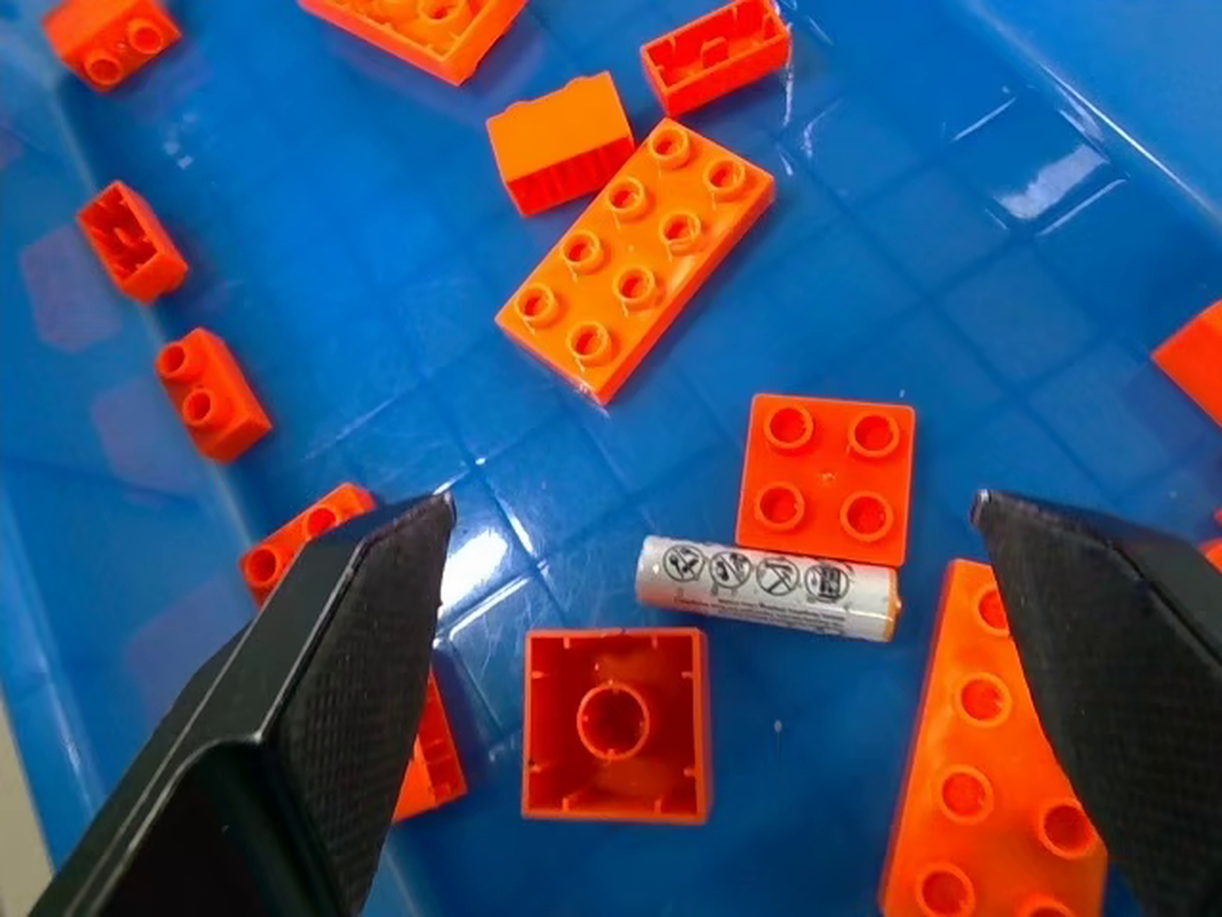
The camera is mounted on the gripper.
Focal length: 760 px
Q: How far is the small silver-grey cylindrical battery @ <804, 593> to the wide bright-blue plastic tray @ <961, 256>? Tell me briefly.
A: roughly 8.2 cm
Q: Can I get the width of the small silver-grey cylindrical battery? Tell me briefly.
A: I'd estimate 1.3 cm.
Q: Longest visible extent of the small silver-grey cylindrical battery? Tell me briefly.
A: I make the small silver-grey cylindrical battery about 4.7 cm.
